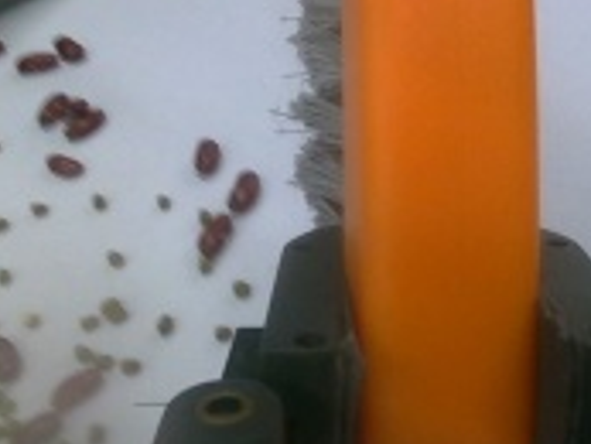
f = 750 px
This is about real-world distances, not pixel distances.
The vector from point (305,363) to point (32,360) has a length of 17.2 centimeters.
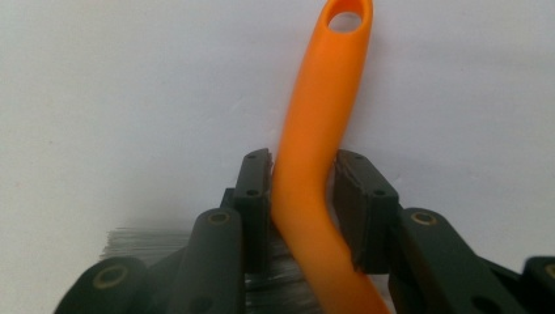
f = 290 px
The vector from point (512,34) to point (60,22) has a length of 22.6 centimeters.
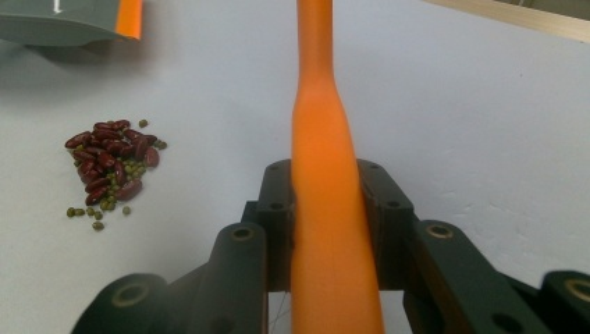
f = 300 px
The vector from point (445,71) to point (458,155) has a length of 9.3 centimeters.
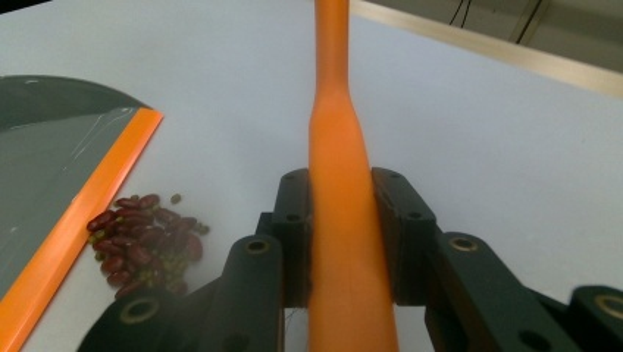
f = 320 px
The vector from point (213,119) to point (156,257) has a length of 11.9 centimeters.
